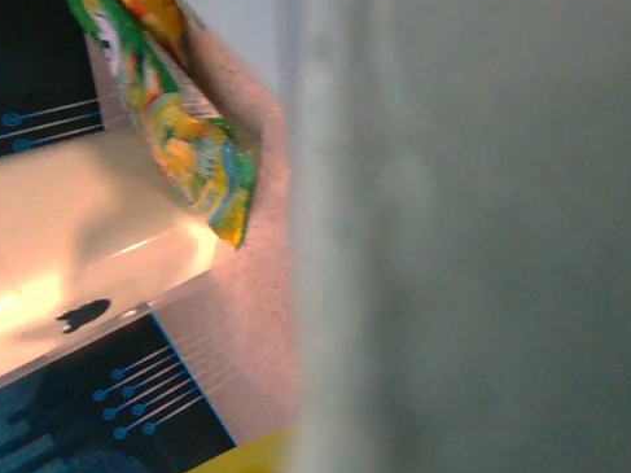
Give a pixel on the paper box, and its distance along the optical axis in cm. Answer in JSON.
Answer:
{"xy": [502, 250], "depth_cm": 16.4}

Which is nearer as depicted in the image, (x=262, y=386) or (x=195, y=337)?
(x=262, y=386)

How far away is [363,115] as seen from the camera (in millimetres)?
208

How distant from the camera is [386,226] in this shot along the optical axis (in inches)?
7.62

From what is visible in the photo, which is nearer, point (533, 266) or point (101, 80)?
point (533, 266)

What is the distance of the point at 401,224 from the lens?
190mm

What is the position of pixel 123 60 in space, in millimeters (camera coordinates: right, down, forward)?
(-116, -107, 315)

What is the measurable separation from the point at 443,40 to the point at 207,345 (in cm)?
53.2

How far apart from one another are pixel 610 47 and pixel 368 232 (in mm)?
100

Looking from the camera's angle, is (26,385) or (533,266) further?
(26,385)

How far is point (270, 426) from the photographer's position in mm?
558

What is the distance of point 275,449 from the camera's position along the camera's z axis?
0.076 m

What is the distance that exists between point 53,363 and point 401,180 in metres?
0.831

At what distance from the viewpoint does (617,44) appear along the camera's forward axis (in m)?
0.126

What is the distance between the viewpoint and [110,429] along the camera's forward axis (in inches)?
31.31

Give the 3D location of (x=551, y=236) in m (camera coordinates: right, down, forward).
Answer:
(0.073, 0.000, 0.154)

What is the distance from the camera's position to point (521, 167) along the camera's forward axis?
160mm

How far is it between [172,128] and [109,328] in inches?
26.95
